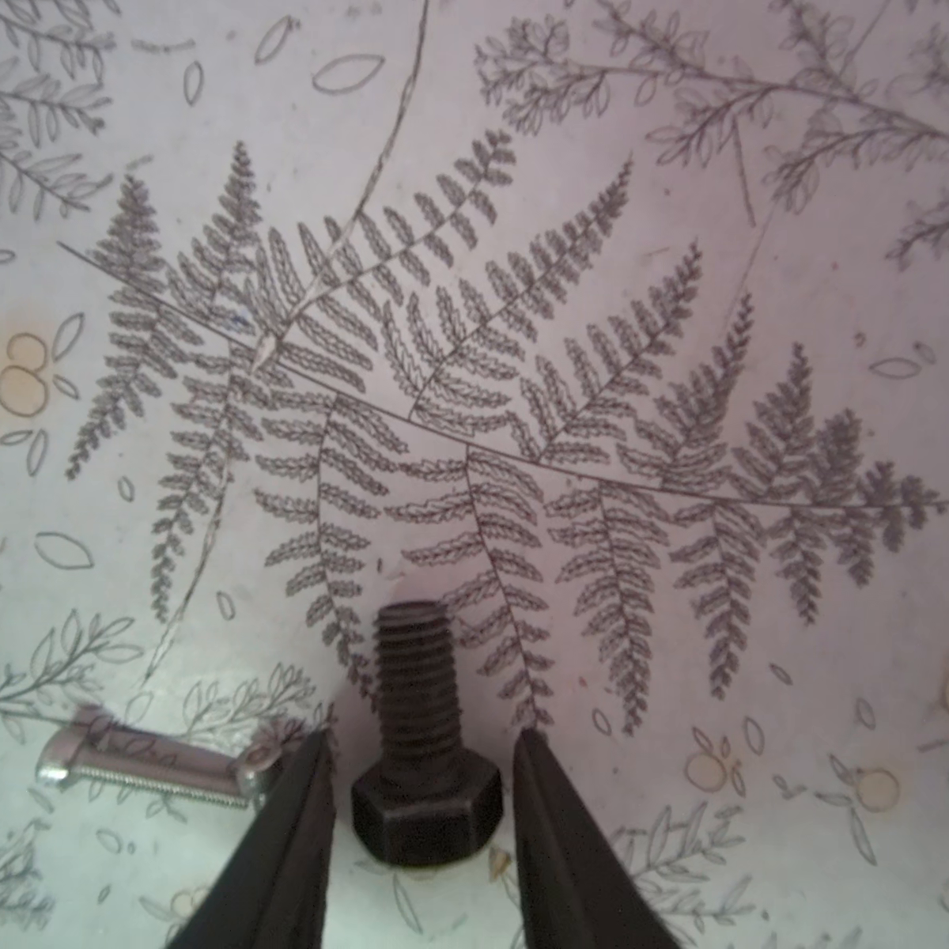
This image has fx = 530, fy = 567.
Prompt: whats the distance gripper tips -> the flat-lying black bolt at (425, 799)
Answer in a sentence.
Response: The straight-line distance between the gripper tips and the flat-lying black bolt at (425, 799) is 5 mm.

